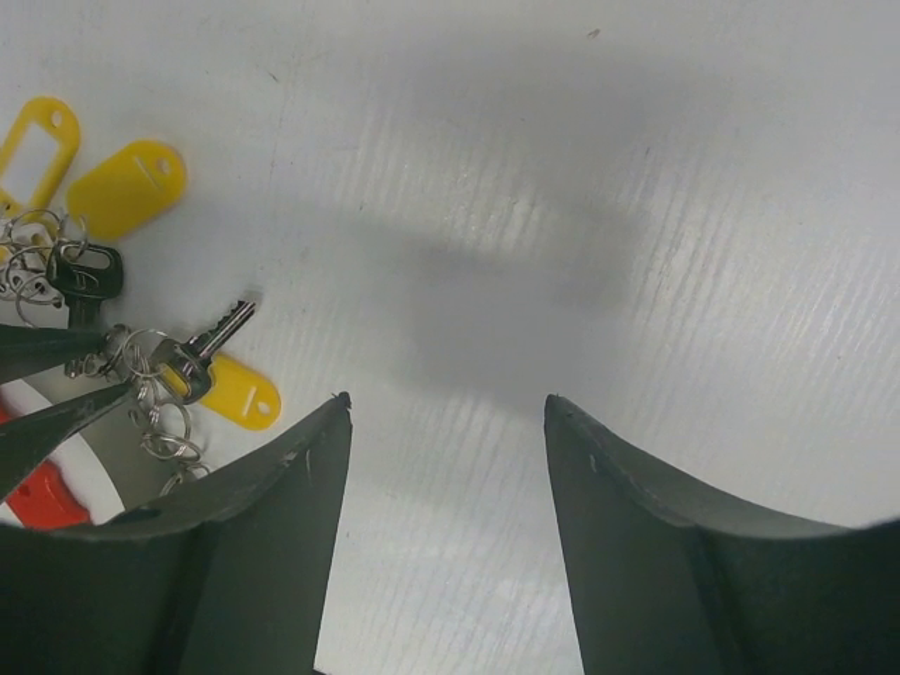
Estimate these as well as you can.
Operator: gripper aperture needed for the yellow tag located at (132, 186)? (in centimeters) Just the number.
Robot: 2.3
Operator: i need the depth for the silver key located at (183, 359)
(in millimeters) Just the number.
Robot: 196
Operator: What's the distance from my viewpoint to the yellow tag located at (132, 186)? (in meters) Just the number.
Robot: 0.187
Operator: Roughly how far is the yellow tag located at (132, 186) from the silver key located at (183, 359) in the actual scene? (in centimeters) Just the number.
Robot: 6.2
